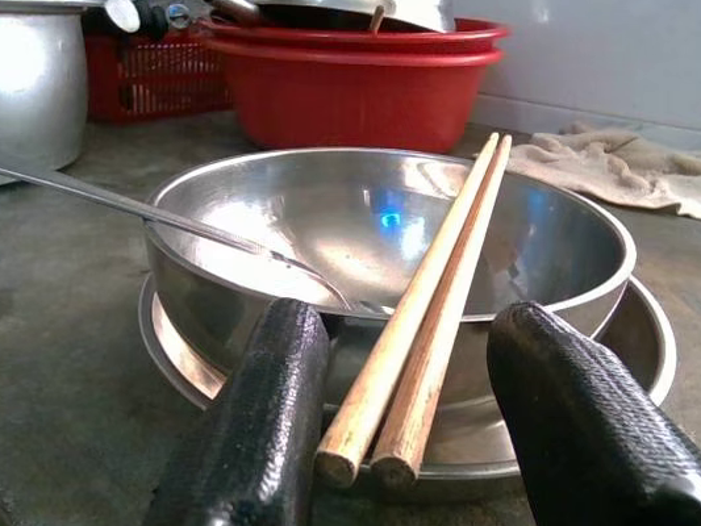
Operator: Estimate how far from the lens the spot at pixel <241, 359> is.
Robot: around 3.3 inches
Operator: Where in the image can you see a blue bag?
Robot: This photo doesn't show any blue bag.
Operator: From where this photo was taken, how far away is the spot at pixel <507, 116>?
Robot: around 23.8 inches
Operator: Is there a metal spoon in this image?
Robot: yes
